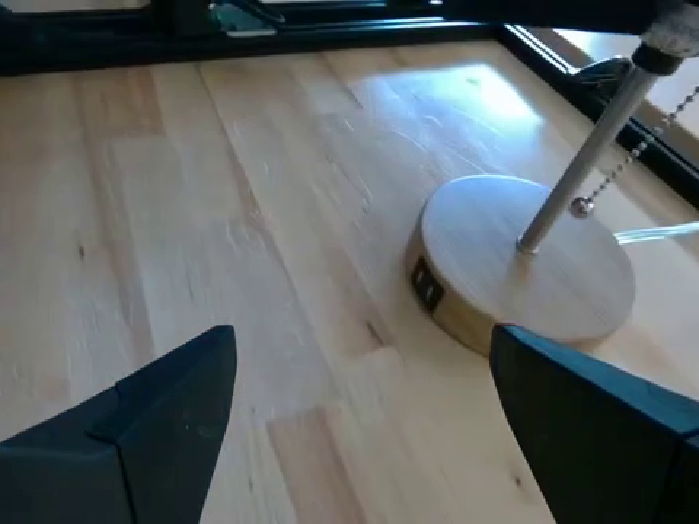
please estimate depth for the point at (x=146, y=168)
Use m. Close to 0.344 meters.
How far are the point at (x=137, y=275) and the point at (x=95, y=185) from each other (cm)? Roughly 9.1 centimeters in a straight line.
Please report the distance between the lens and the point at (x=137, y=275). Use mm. It's 280 millimeters away.
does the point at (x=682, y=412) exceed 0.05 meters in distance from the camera yes
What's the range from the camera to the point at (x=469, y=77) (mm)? 514 millimeters.
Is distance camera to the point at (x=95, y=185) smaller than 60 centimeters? yes
